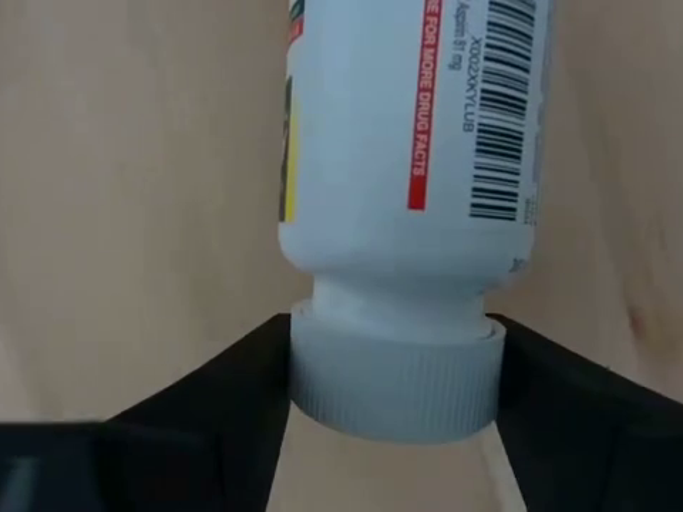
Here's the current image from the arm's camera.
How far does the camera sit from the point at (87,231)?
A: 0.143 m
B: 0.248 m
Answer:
A: 0.143 m
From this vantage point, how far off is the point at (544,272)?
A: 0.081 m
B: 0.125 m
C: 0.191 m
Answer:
B: 0.125 m
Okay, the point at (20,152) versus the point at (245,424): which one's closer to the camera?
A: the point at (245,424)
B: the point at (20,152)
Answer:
A: the point at (245,424)
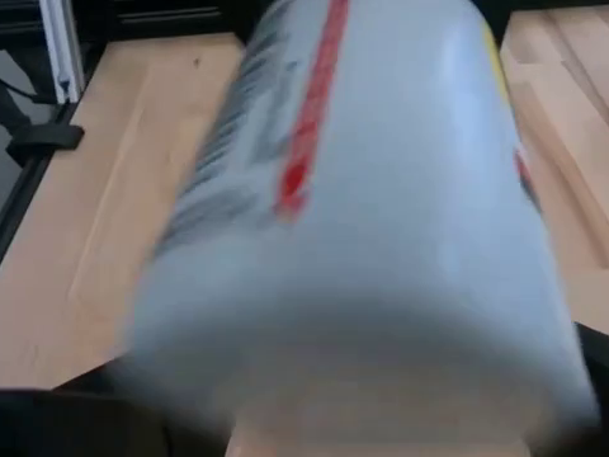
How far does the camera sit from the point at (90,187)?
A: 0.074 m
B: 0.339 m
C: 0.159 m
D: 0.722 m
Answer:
B: 0.339 m
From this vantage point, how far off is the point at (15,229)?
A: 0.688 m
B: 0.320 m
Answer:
B: 0.320 m
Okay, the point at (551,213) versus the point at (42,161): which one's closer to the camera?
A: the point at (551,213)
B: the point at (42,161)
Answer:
A: the point at (551,213)
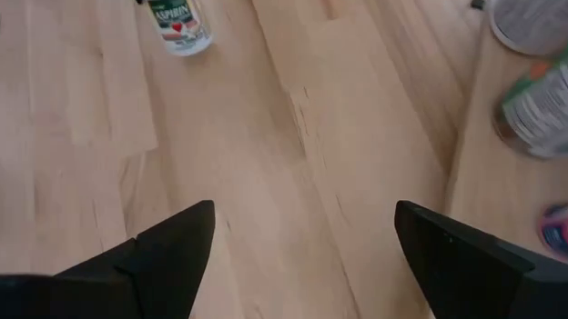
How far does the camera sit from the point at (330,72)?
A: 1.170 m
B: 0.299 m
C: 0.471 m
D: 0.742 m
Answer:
B: 0.299 m
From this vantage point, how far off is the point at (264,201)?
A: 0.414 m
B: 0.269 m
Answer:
B: 0.269 m
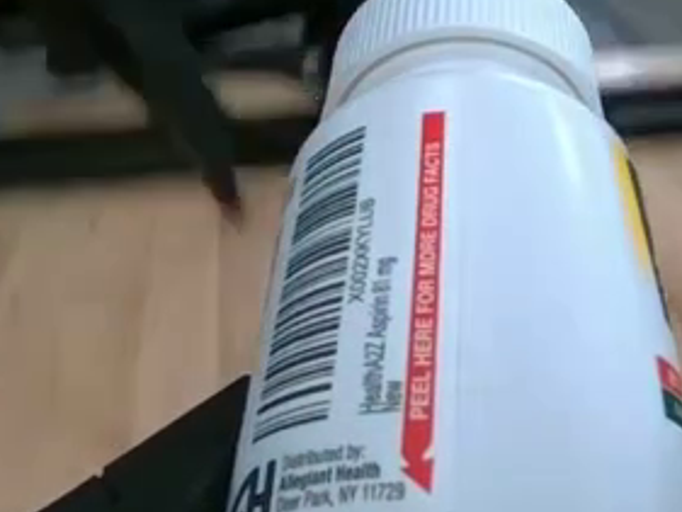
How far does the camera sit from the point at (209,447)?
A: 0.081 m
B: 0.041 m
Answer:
A: 0.081 m
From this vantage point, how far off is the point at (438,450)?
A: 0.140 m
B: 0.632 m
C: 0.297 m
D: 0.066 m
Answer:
D: 0.066 m
